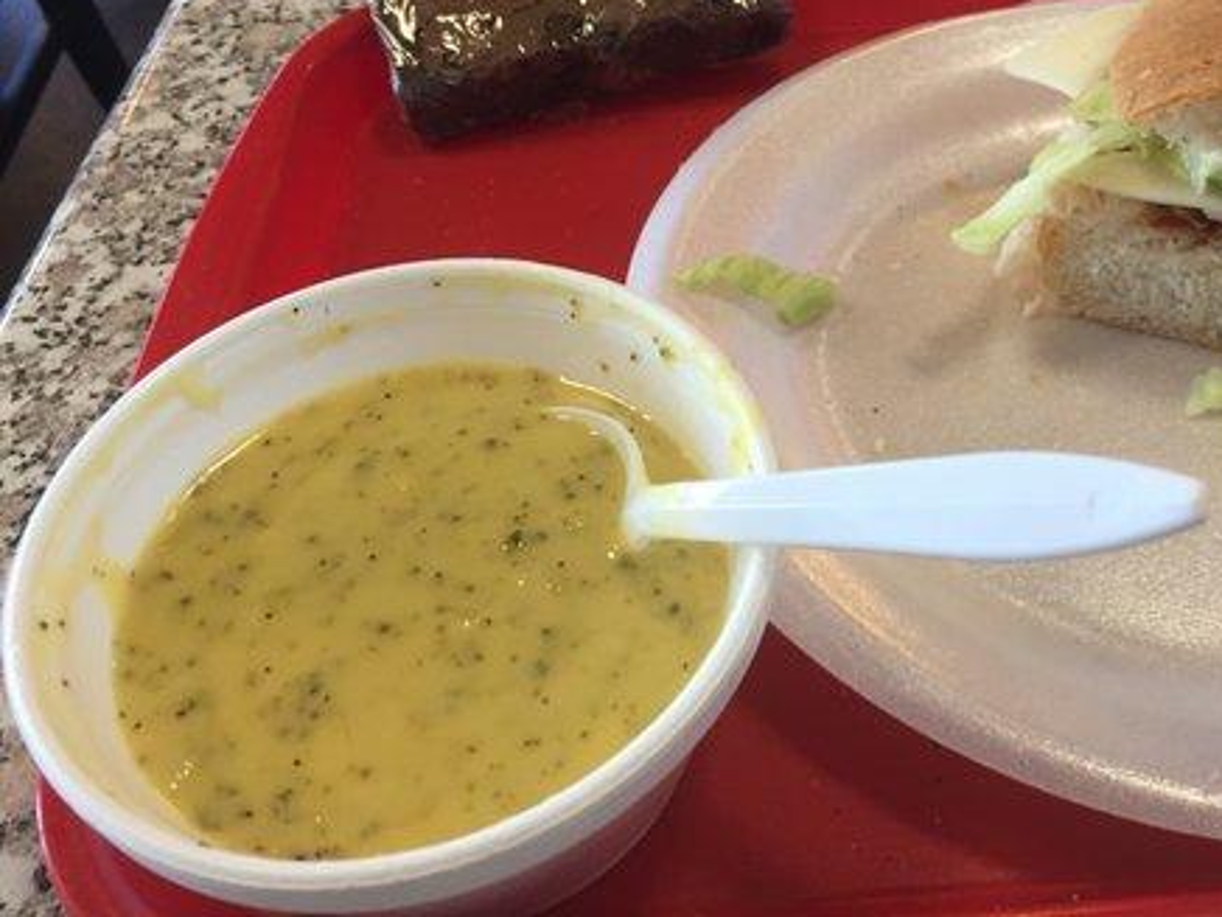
Question: How far into the scene is the yellow soup located at (402, 618), counting from the camera (cm)? Just the number.
Answer: 36.7

Question: What's the distance to the white plastic spoon from the camera position (cm)? Just the number.
Answer: 34.2

Question: 20cm wide hole, the yellow soup located at (402, 618) pass or not
True or false?
Answer: true

